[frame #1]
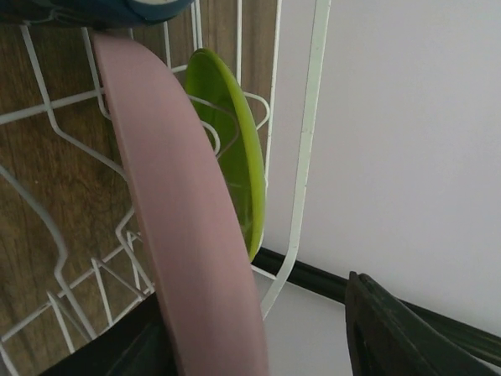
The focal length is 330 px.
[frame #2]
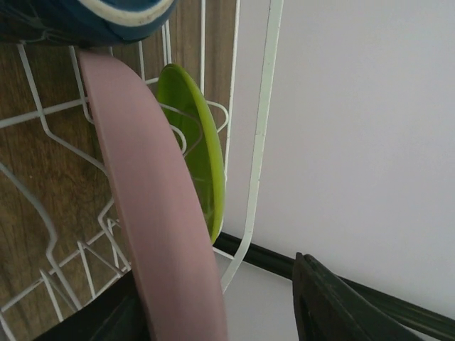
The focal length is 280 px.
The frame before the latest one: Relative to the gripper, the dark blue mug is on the left.
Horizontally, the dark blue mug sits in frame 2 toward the left.
